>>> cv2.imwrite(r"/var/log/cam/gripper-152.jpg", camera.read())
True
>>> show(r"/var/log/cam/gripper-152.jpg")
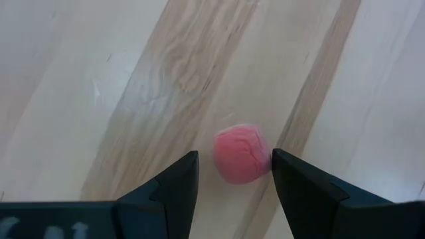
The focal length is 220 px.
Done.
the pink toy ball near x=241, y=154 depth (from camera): 11.4cm.
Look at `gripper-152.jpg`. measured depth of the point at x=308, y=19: 12.2cm.
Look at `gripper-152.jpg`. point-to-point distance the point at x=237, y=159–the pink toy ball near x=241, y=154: 0.4cm.
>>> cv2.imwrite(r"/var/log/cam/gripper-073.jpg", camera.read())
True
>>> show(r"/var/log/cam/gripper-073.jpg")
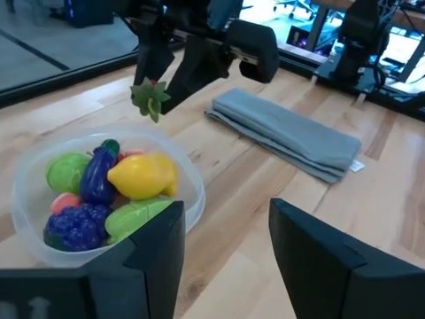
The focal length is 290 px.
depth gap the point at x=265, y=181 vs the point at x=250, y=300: 12.5cm.
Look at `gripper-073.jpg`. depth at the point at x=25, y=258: 25.3cm.
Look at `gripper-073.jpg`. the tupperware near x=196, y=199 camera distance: 28.4cm.
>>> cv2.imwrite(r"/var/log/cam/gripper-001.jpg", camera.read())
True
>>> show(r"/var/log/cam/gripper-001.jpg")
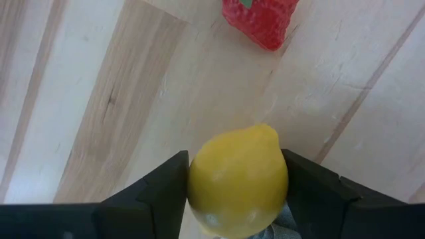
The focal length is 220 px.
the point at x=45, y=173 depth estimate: 14.6cm.
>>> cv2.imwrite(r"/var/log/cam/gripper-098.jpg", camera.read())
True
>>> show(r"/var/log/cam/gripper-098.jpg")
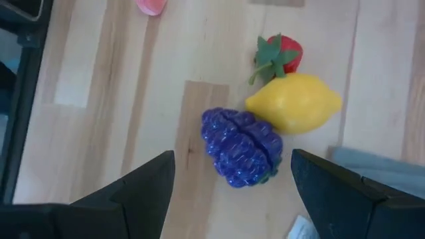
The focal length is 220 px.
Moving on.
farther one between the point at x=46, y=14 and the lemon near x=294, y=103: The point at x=46, y=14.
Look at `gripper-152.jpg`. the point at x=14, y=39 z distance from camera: 11.6cm.
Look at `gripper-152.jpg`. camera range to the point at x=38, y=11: 11.7cm.
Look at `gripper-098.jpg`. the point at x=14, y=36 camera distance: 20.1cm.
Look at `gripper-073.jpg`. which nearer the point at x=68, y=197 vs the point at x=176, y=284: The point at x=176, y=284.
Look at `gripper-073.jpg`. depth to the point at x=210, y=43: 25.7cm.
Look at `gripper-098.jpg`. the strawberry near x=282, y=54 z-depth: 14.8cm.
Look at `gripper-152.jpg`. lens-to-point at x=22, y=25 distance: 11.7cm.
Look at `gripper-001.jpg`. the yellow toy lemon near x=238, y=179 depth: 8.1cm.
